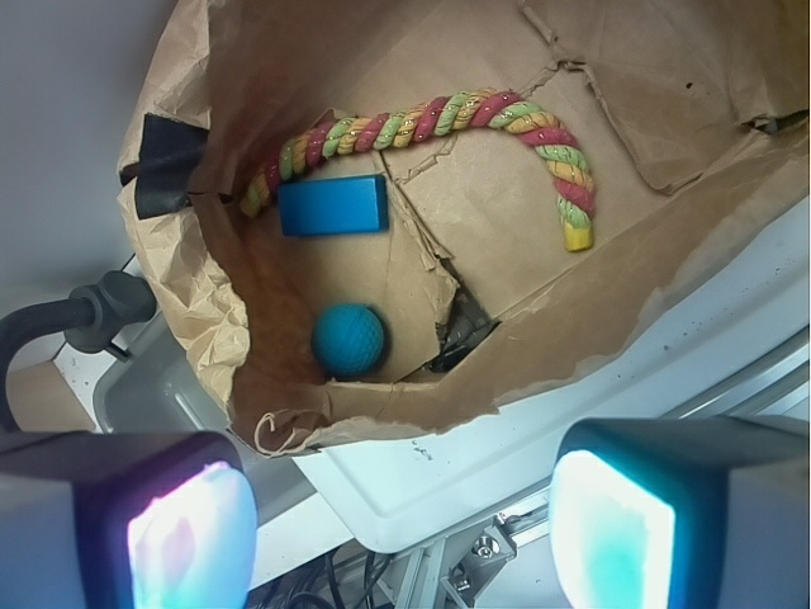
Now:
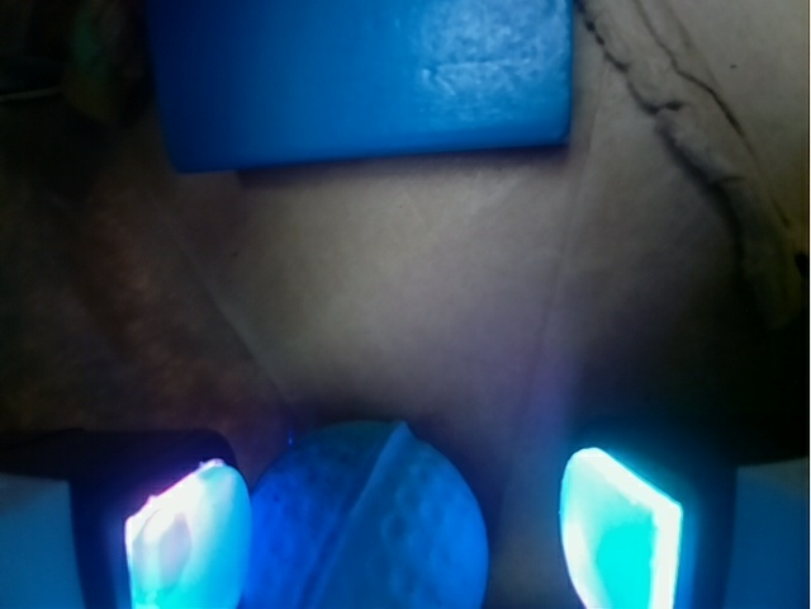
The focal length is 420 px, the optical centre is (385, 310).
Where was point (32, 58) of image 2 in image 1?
[230, 197]
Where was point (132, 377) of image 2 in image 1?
[263, 299]
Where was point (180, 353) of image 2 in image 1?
[276, 293]
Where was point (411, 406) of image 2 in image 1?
[353, 304]
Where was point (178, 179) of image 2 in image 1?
[277, 236]
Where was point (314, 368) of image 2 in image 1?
[323, 295]
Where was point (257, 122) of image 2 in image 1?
[310, 224]
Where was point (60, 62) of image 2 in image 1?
[240, 199]
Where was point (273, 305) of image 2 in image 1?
[309, 275]
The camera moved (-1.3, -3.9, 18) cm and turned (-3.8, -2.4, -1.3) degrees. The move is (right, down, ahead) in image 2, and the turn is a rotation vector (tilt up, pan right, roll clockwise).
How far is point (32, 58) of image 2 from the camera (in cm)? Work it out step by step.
Match in image 1: (230, 197)
Lens distortion: too large to triangulate
Estimated depth: about 7.2 cm
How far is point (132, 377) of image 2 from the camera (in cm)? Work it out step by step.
Match in image 1: (263, 299)
Lens distortion: small
Without the rotation = (263, 299) rotated by (3.8, 2.4, 1.3) degrees = (282, 269)
Shift in x = 282 - 132 = 150 px
Pixels from centre = 282 - 385 = -103 px
Depth = (focal length * move right - pixels from centre * move ahead) / shift = (420 * (-1.3) - (-103) * 18) / 150 = (-546 - (-1854)) / 150 = 1308 / 150 = 8.7 cm
